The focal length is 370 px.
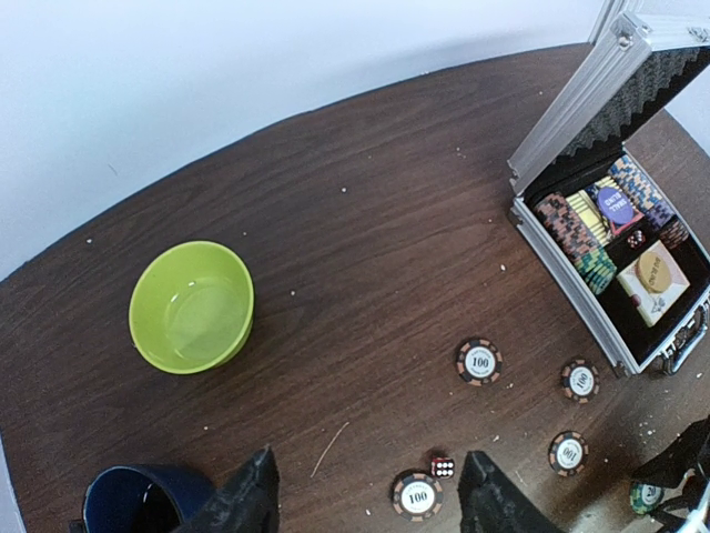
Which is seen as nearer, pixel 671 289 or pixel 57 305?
pixel 671 289

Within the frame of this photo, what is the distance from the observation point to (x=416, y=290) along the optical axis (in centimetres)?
33.5

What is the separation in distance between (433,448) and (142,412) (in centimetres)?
26.0

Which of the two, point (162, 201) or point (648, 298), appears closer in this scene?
point (648, 298)

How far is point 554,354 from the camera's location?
310 mm

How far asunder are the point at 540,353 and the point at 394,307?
5.59 inches

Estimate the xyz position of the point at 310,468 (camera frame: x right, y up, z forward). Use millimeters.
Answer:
(-44, -153, 273)

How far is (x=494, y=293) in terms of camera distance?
334 mm

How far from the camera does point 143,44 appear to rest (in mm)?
263

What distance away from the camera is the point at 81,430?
0.901 ft

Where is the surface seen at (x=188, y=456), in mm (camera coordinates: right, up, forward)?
(-153, -154, 273)

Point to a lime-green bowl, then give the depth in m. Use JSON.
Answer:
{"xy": [191, 308], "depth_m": 0.316}

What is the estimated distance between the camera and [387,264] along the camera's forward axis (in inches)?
13.63

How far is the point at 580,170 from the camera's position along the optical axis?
349mm

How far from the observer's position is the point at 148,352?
262 mm

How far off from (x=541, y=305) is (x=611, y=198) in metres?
0.15

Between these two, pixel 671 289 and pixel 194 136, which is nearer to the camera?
pixel 671 289

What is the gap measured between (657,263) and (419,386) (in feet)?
0.94

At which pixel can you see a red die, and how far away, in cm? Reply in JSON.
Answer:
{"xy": [443, 466], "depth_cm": 26.8}
